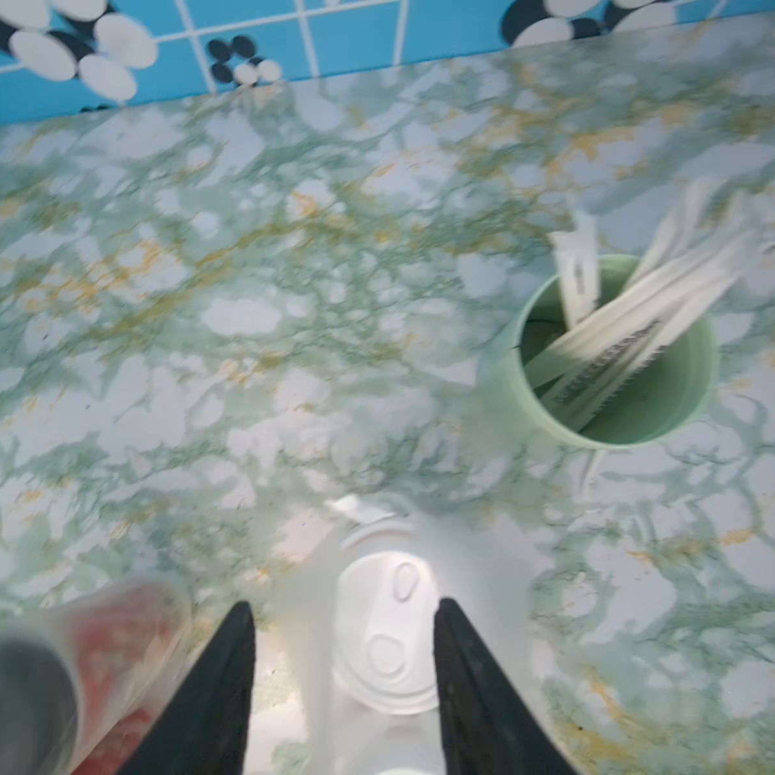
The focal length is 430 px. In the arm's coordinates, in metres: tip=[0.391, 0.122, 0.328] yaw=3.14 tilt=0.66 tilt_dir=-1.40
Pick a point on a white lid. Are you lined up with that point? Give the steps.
White lid: pixel (391, 638)
Going straight down, the gripper lands at: (377, 504)
Offset right in the image ≈ 0.012 m
Offset up in the image ≈ -0.042 m
Image right, in the arm's axes = (cos(yaw), sin(yaw)) = (cos(3.14), sin(3.14)) = (-1.000, 0.002)
Image up, in the arm's axes = (-sin(yaw), cos(yaw)) = (-0.002, -1.000)
Move = offset right * image right + offset up * image up = 0.012 * (-1.000, 0.002) + (-0.042) * (-0.002, -1.000) = (-0.012, 0.042) m
Goal = tip + move = (0.391, 0.122) + (-0.012, 0.042) = (0.379, 0.164) m
Length of the move = sqrt((-0.012)^2 + 0.042^2) = 0.044 m
Lined up (within 0.02 m)? 0.044 >= 0.02, so no
